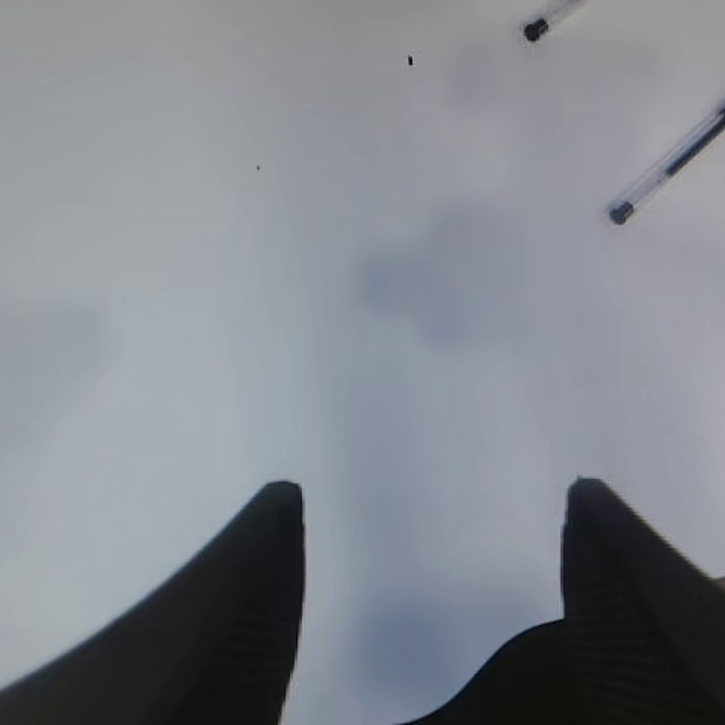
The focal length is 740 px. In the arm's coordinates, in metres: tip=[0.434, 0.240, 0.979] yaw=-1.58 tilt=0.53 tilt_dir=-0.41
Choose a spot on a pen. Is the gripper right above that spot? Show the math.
Pen: at (713, 130)
Spot straight below the gripper: (323, 465)
Offset right in the image: about 0.194 m
Offset up in the image: about 0.169 m
Image right, in the arm's axes = (cos(yaw), sin(yaw)) = (cos(-1.58), sin(-1.58)) = (-0.009, -1.000)
Image up, in the arm's axes = (-sin(yaw), cos(yaw)) = (1.000, -0.009)
Move = offset right * image right + offset up * image up = 0.194 * (-0.009, -1.000) + 0.169 * (1.000, -0.009) = (0.167, -0.196) m
New position = tip + move = (0.434, 0.240) + (0.167, -0.196) = (0.601, 0.044) m
Distance to move = sqrt(0.167^2 + (-0.196)^2) = 0.257 m
Lined up (within 0.02 m)? 0.257 >= 0.02, so no
